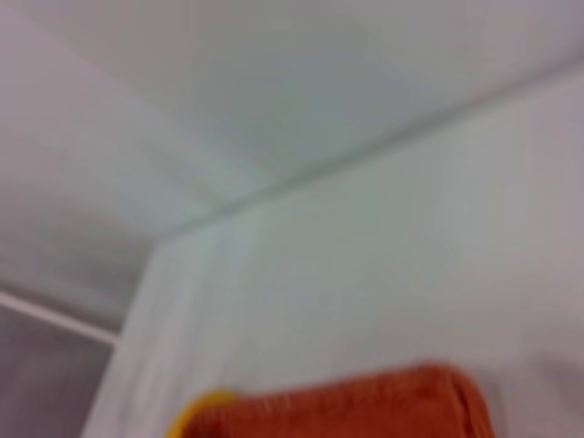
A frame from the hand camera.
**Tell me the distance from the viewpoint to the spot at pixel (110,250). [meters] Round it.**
~0.91 m

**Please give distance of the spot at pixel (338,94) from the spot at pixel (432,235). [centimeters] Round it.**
~15 cm

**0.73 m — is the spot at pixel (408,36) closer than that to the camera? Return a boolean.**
true

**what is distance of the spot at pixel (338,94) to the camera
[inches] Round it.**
~19 in

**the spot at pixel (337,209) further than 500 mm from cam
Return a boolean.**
true

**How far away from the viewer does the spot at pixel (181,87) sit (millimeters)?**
~529 mm

